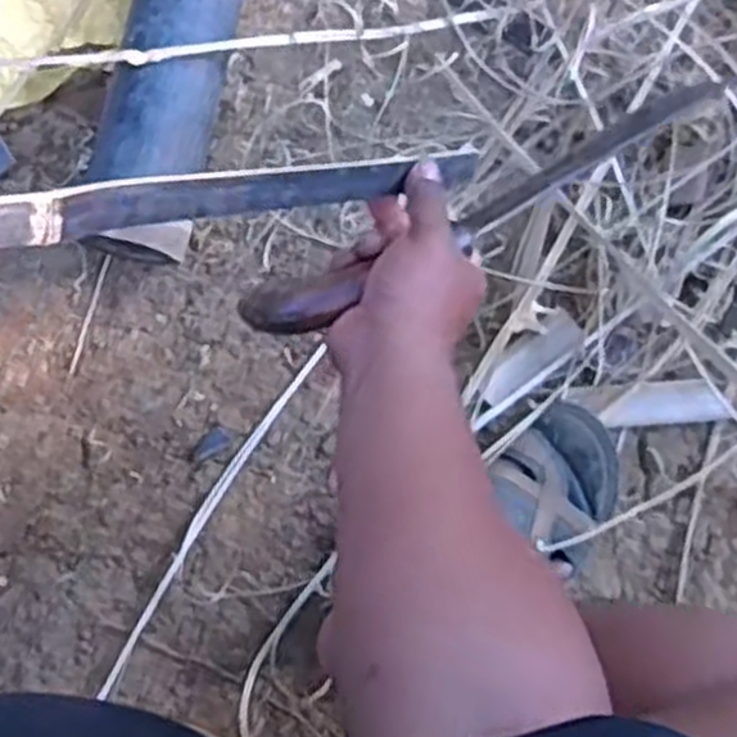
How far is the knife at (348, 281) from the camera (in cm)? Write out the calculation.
Opposite edges: (243, 321), (725, 91)
Physical size across the view ~ 34.5 cm
Apparent size = sqrt((725 - 243)**2 + (321 - 91)**2) = 534 px
Focal length ~ 980 px
Distance from the camera = focal length * physical size / apparent size = 980 * 34.5 / 534 = 63.3 cm
